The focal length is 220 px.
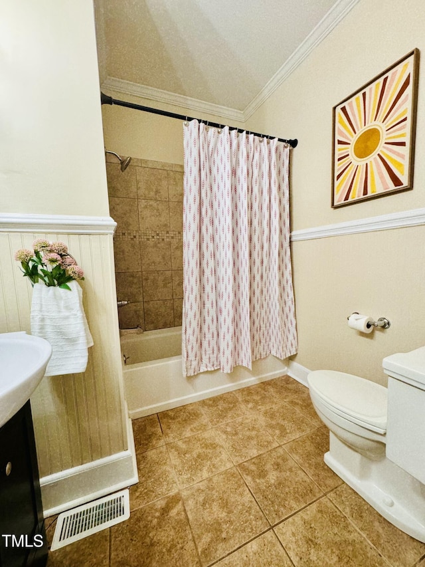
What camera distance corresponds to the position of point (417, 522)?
83 centimetres

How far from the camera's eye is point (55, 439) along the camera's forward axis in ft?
3.11

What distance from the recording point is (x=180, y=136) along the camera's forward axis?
2.20 meters

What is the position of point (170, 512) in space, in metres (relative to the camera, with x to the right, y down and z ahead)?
(-0.17, 0.96, 0.93)

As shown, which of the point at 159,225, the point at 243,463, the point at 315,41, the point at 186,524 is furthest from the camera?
the point at 159,225

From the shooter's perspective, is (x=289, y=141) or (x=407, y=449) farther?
(x=289, y=141)

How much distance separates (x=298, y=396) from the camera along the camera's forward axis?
1676 mm

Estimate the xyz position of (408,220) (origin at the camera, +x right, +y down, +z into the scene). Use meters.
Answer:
(0.99, -0.32, 1.13)

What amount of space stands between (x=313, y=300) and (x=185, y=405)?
1236 mm

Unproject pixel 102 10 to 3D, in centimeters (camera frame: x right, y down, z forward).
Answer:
(-66, -164, 134)

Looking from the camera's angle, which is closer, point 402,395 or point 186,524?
point 402,395

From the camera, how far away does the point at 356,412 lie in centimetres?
90

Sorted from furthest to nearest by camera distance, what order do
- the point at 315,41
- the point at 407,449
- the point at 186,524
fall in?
the point at 315,41 > the point at 186,524 > the point at 407,449

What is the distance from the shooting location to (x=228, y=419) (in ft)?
4.78

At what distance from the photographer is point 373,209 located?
129 centimetres

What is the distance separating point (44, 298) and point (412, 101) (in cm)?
184

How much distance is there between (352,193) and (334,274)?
52cm

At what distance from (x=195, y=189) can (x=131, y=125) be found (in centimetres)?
114

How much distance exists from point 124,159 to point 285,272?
1516 millimetres

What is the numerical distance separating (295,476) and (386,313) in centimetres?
97

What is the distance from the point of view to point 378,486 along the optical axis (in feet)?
3.09

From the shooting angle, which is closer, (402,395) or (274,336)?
(402,395)

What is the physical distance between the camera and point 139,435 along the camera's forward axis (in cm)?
135
